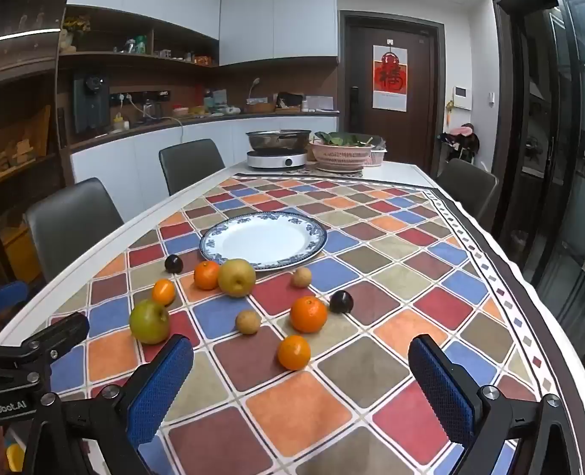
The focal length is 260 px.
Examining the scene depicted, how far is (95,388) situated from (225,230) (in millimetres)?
355

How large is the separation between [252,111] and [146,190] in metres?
1.324

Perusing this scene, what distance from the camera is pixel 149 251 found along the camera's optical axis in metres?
0.436

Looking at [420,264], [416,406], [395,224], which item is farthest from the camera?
[395,224]

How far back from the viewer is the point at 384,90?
2098 millimetres

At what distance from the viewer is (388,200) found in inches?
26.06

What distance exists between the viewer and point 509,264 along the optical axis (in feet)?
1.209

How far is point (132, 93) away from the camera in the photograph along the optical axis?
133.6cm

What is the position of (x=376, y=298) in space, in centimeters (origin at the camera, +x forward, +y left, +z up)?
(31.3, -10.6, -7.6)

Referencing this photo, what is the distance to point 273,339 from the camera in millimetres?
258

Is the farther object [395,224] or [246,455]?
[395,224]

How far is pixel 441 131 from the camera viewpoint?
1983 mm

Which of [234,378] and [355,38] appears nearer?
[234,378]

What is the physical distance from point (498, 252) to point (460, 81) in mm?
2247

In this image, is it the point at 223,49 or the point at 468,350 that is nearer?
the point at 468,350

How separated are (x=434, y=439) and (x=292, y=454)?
0.379 feet

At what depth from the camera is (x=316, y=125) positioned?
1.985 metres

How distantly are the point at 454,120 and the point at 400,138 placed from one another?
571 mm

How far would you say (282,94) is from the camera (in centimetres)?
211.3

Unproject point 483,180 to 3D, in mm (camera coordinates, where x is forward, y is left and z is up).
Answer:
(658, -602, 197)

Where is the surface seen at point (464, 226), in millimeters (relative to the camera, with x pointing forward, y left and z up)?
(525, -406, 34)

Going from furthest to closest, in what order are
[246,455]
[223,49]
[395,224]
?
[223,49], [395,224], [246,455]

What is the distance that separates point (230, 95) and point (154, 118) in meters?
1.007
